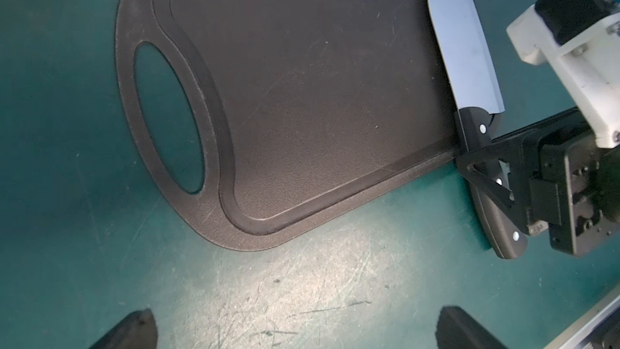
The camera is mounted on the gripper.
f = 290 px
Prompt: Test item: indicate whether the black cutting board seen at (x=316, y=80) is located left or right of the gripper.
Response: right

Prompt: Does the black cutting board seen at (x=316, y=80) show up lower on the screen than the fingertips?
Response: no

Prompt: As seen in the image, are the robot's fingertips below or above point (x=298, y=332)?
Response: above

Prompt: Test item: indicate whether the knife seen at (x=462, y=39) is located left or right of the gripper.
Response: right

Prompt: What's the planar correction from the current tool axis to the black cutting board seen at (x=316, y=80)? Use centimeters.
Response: right by 1.3 cm, then up by 2.4 cm

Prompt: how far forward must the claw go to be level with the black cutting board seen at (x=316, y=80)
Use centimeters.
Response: 15.6 cm

